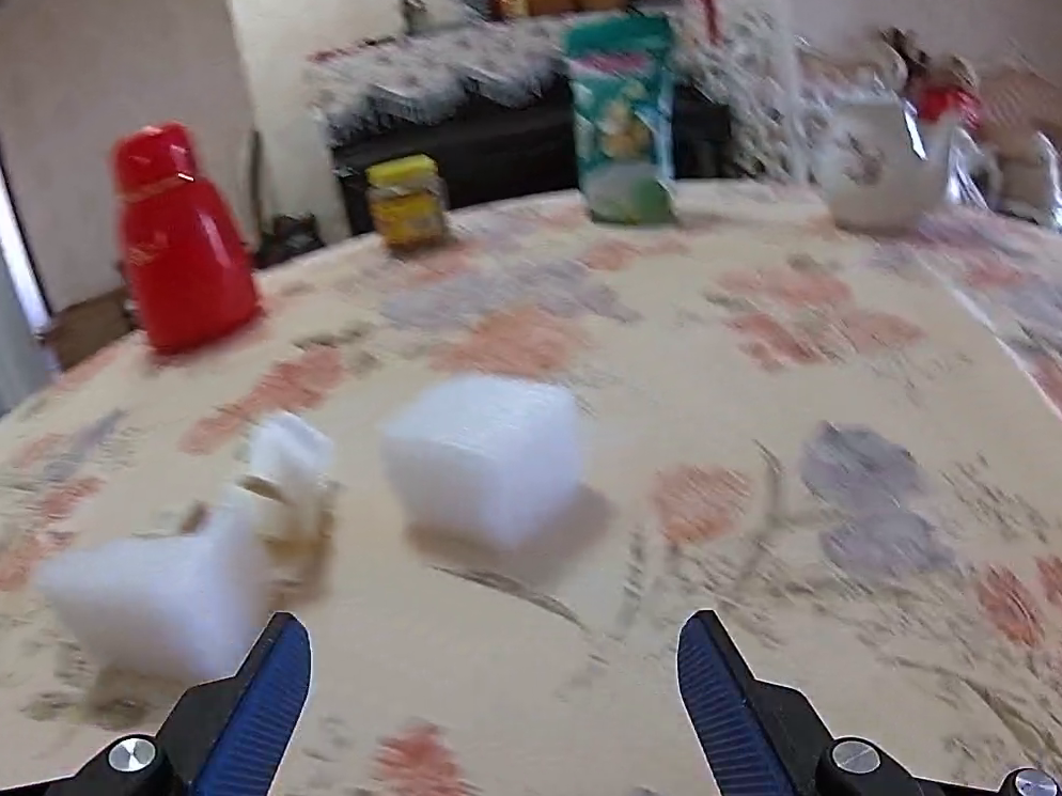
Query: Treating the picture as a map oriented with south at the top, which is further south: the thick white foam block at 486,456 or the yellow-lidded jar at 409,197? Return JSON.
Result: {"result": "the yellow-lidded jar"}
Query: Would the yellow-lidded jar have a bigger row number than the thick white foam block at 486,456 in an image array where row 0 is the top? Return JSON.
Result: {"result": "no"}
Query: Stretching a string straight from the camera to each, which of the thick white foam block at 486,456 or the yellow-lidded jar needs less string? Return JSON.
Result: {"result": "the thick white foam block"}
